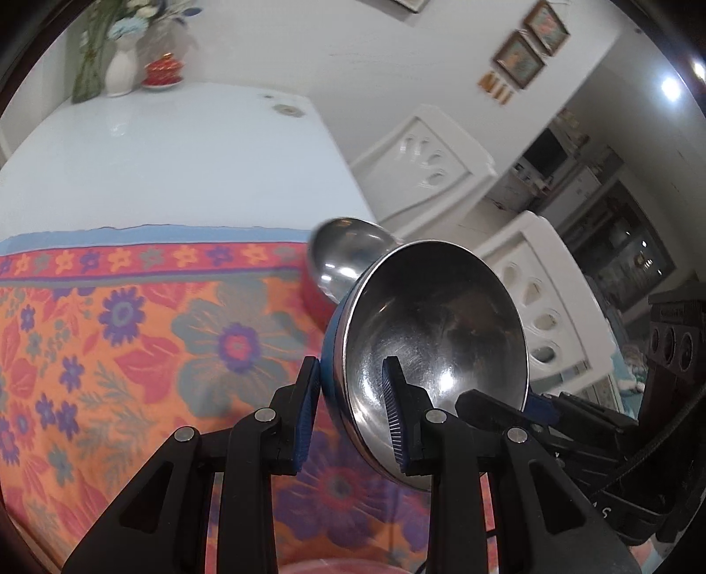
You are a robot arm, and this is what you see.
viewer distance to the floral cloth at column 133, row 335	17.1 cm
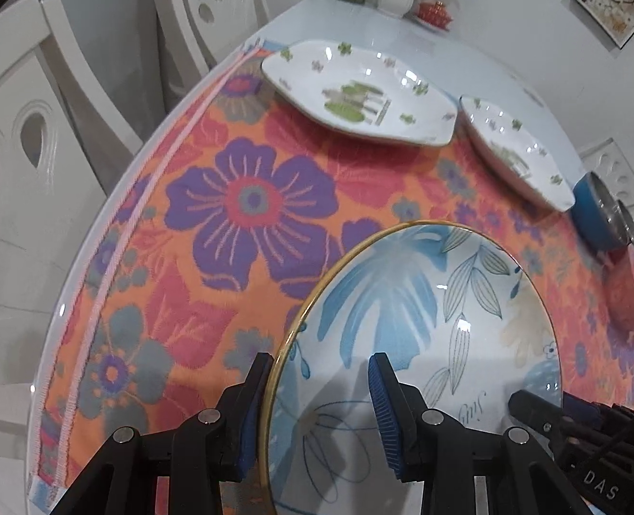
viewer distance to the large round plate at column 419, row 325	14.3 cm
